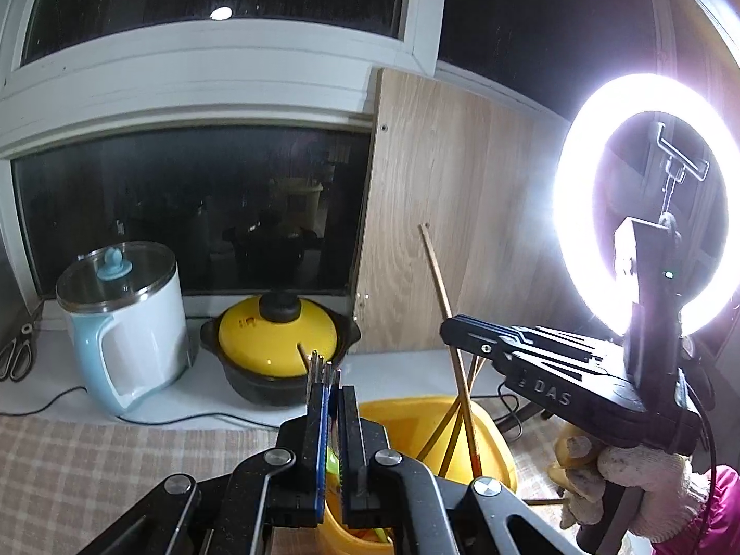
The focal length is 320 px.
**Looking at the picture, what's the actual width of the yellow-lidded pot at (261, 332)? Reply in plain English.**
The physical width of the yellow-lidded pot at (261, 332) comes out to 3.8 inches.

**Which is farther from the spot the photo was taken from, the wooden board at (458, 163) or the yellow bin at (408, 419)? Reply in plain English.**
Between the wooden board at (458, 163) and the yellow bin at (408, 419), the object deeper in the scene is the wooden board.

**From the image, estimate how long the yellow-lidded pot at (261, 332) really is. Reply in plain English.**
From one end to the other, the yellow-lidded pot at (261, 332) is roughly 5.6 inches.

